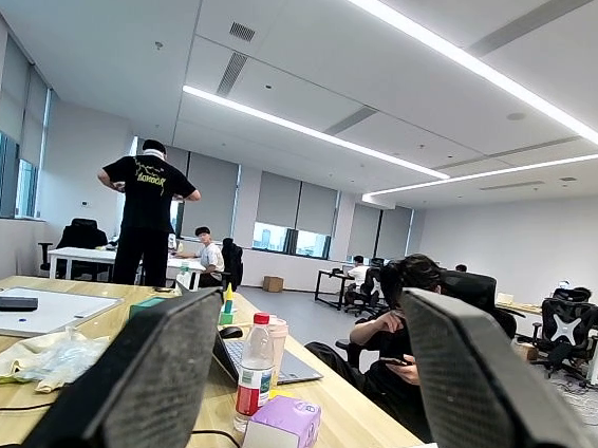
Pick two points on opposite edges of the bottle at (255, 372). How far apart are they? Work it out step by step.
True span ≈ 5.2 cm
Endpoints: (240, 370), (270, 374)
Span in pixels = √((270 - 240)² + (374 - 370)²) = 30 px
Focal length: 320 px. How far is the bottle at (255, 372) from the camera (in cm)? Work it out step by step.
Distance = focal length × true span / span in pixels = 320 × 5.2 / 30 = 55.5 cm
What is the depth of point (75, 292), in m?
1.10
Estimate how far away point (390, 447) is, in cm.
55.1
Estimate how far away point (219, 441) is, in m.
0.49
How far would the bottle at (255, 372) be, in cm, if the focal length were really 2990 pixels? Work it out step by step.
Distance = focal length × true span / span in pixels = 2990 × 5.2 / 30 = 518.3 cm
